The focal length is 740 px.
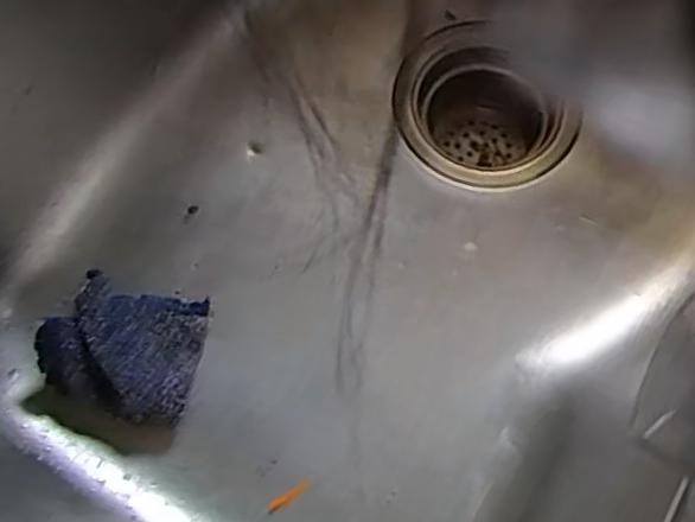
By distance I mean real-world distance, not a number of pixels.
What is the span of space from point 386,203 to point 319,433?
0.437ft

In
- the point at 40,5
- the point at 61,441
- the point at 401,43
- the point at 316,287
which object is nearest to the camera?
the point at 40,5

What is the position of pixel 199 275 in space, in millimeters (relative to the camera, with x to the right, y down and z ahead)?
(-79, 8, 398)

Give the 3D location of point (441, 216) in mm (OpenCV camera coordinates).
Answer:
(53, -25, 417)

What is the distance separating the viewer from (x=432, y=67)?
45.4 cm

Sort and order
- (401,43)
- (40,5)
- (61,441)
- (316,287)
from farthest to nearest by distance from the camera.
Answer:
(401,43)
(316,287)
(61,441)
(40,5)

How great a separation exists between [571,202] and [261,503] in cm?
23.1

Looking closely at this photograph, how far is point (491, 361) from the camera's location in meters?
0.384

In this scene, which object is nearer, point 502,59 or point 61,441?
point 61,441

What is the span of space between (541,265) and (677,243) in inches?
2.75

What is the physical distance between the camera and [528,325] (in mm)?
391

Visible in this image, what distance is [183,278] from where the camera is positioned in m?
0.396

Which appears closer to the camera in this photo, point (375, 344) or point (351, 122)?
point (375, 344)

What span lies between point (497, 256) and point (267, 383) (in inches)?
5.59

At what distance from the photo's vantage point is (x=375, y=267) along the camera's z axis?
1.342 feet

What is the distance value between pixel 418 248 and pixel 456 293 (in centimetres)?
3.3

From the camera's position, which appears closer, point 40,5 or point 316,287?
point 40,5

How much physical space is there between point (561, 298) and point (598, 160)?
8.6 centimetres

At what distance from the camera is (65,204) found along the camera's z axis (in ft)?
1.242

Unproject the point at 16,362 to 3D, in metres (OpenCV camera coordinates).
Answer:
(-0.165, 0.050, 0.369)

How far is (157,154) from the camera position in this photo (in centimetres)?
40.7

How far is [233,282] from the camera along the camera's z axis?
39.8 centimetres

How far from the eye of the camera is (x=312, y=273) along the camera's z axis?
1.334 feet
